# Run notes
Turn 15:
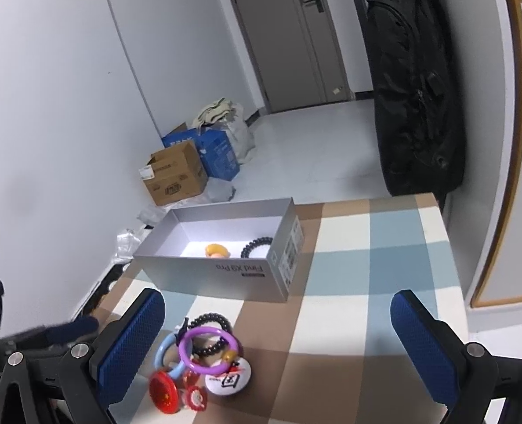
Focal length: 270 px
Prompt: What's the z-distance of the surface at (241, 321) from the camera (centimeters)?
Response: ~25.5 cm

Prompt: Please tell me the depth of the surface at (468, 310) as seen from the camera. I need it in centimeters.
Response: ~41.7 cm

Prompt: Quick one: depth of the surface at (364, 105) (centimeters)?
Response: ~207.0 cm

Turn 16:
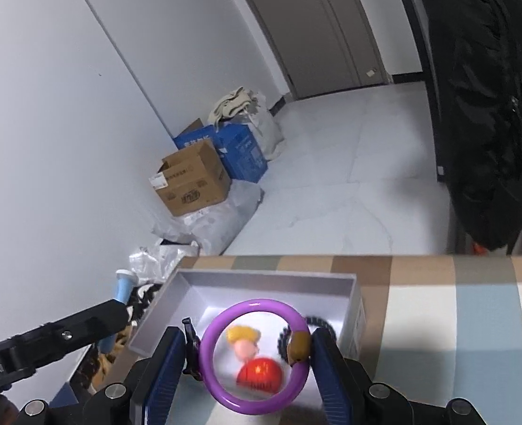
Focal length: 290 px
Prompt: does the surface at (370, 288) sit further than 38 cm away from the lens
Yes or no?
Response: no

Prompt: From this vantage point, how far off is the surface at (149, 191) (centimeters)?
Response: ~121.5 cm

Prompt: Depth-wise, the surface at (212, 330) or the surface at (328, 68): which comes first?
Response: the surface at (212, 330)

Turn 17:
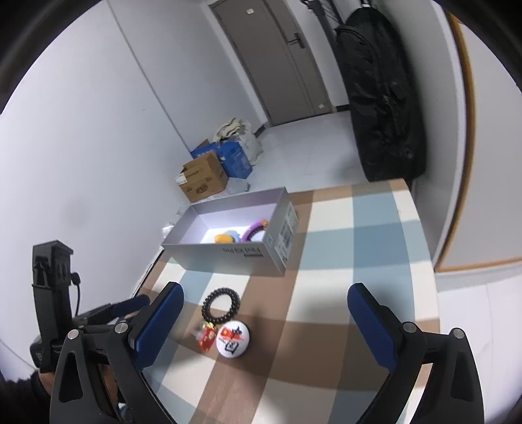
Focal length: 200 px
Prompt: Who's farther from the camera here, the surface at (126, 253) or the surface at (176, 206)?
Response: the surface at (176, 206)

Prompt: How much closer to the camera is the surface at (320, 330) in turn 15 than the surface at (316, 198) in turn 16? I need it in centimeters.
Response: 94.0 cm

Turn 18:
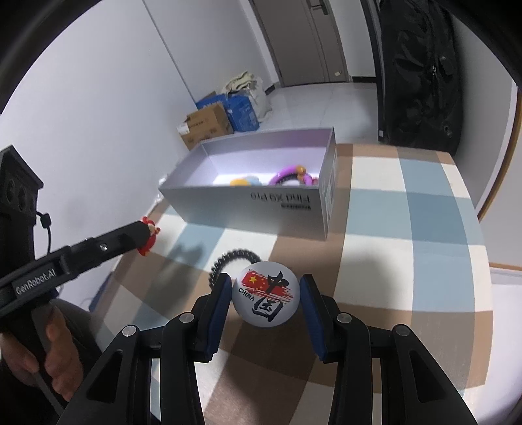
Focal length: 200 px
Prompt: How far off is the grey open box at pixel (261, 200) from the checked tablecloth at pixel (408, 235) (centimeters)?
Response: ~13.3 cm

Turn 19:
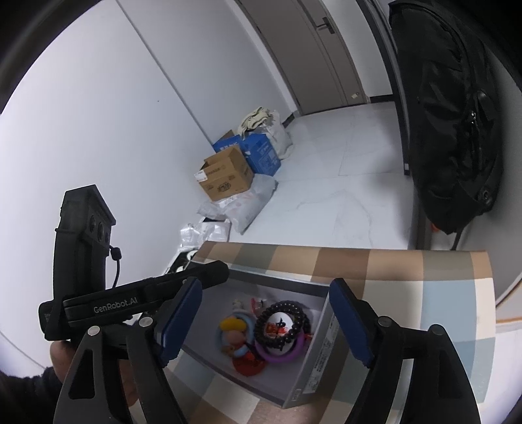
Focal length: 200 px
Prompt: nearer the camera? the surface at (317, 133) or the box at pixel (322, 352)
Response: the box at pixel (322, 352)

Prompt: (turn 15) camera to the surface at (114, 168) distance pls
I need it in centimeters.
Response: ~112.7 cm

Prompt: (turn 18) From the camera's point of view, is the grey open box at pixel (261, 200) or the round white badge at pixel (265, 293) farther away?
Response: the grey open box

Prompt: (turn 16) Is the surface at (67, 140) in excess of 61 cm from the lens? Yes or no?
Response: yes

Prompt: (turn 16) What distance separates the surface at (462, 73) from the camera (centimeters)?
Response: ~25.1 cm

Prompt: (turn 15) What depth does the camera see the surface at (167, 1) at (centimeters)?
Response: ~135.6 cm

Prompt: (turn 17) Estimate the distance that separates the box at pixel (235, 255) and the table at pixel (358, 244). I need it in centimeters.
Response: ~14.3 cm

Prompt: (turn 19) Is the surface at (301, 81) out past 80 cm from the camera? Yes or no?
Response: yes

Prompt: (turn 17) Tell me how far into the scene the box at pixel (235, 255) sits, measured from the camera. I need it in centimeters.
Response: ~22.4 cm

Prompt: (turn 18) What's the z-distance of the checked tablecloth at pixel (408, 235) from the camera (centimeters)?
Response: ~14.6 cm

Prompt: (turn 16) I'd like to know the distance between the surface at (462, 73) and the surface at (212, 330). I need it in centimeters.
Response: ~36.5 cm

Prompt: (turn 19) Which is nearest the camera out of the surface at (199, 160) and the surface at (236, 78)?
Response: the surface at (199, 160)

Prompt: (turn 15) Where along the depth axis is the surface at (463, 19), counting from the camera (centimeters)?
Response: ~22.8 cm

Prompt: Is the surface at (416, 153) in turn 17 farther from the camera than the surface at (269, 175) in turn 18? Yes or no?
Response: yes

